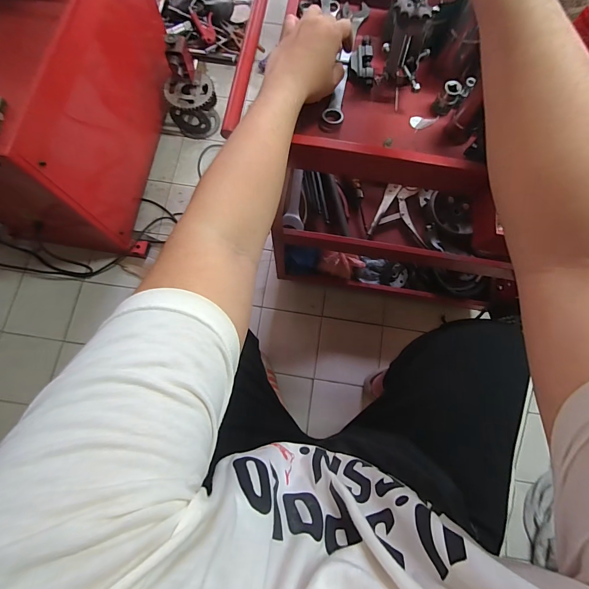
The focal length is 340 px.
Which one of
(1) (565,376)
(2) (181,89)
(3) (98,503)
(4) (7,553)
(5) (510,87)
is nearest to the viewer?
(4) (7,553)

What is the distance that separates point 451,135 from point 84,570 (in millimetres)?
604

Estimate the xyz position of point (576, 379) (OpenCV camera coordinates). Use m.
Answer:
(0.178, 0.054, 0.213)

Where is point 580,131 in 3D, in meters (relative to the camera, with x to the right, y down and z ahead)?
(0.202, -0.115, 0.234)

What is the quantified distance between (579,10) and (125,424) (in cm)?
71.6

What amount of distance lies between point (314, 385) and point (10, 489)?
0.960 m

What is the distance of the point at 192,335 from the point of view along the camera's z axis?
0.233 metres

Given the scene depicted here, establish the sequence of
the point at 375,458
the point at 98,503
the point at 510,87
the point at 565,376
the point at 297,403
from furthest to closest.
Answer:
the point at 297,403 → the point at 375,458 → the point at 510,87 → the point at 565,376 → the point at 98,503

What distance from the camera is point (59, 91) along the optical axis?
0.793 meters

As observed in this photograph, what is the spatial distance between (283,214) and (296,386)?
0.556m

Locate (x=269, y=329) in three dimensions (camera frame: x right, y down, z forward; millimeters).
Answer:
(-81, 115, 1100)

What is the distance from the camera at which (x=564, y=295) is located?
239mm

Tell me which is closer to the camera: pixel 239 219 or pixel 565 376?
pixel 565 376

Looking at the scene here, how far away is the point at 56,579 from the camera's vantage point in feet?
0.426

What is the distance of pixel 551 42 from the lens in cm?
24.3

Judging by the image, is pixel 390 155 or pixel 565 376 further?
pixel 390 155

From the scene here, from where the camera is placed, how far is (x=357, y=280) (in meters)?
1.030

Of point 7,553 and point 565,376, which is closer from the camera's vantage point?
point 7,553

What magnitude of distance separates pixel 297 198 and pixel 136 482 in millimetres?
692

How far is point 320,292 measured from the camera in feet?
3.690

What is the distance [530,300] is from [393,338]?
0.862m

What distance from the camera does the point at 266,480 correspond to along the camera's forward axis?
0.276 m

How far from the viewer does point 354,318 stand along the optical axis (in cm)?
111.8
